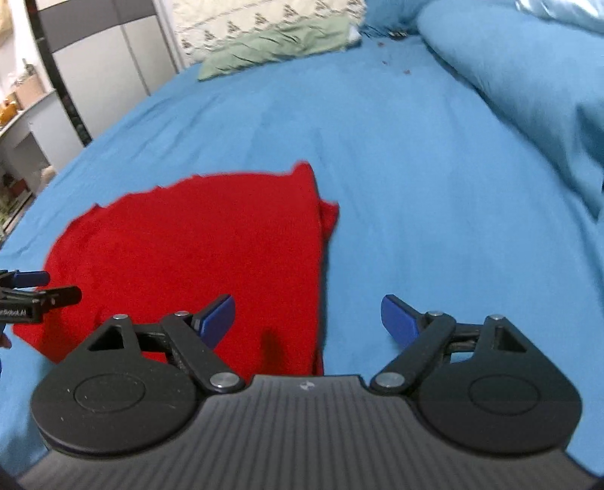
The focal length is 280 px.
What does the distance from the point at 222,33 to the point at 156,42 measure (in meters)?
0.596

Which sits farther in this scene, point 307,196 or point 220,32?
point 220,32

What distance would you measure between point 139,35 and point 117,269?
1669 millimetres

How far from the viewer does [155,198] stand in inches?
12.76

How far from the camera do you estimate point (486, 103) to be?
0.344 meters

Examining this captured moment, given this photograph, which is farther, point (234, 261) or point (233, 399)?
point (234, 261)

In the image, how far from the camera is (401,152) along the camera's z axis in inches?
11.66

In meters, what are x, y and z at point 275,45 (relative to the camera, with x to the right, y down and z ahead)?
(-0.112, -0.709, 0.839)

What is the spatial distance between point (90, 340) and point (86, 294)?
233 millimetres

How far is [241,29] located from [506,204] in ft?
4.479

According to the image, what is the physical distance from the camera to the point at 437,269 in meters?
0.179

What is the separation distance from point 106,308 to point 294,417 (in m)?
0.247

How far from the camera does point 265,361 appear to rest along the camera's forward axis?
158mm

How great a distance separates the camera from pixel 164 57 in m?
1.330

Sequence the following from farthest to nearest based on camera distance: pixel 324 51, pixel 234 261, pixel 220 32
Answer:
pixel 220 32 > pixel 324 51 > pixel 234 261

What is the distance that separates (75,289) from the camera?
0.195 metres

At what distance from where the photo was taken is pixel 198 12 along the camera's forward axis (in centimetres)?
97.9

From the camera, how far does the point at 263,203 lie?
266 millimetres

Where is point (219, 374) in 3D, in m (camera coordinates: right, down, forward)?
(-0.021, 0.033, 0.061)

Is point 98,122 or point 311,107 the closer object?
point 311,107

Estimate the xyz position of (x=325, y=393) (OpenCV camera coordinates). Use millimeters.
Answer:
(4, 34, 55)

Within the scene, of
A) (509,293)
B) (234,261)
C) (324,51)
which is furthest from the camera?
(324,51)

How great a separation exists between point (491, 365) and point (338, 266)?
0.149 meters
